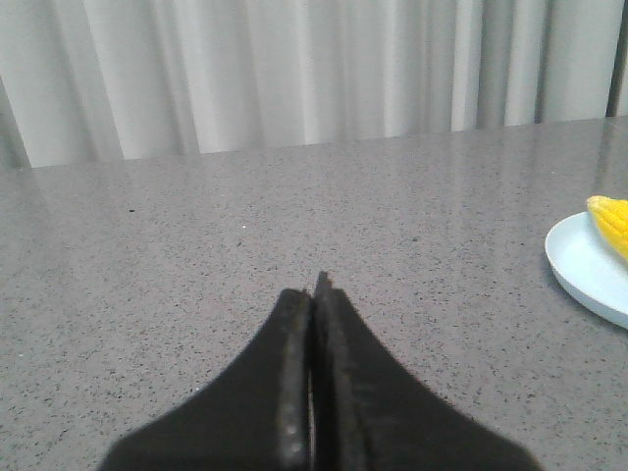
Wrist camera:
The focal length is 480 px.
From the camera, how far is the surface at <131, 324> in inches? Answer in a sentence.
Its depth is about 15.6 in.
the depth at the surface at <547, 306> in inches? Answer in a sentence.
I'd say 14.6 in.
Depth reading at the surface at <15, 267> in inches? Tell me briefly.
Close to 19.7 in.
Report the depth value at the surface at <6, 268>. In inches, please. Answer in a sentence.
The surface at <6, 268> sits about 19.7 in away.
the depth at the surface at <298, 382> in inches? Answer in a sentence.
The surface at <298, 382> sits about 3.0 in away.
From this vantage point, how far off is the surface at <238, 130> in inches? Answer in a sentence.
I'd estimate 30.9 in.
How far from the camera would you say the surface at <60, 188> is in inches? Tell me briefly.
27.5 in, roughly.
